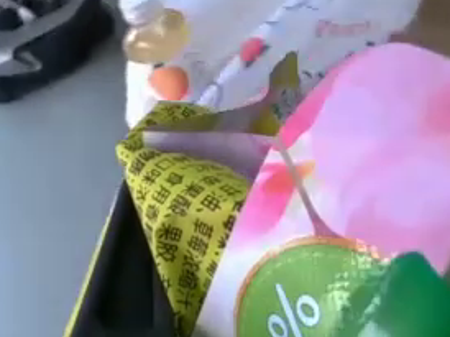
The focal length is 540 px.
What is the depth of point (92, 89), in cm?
201.0
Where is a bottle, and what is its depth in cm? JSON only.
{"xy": [156, 41], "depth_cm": 51.1}
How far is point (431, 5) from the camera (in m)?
0.614
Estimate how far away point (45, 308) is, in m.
1.420
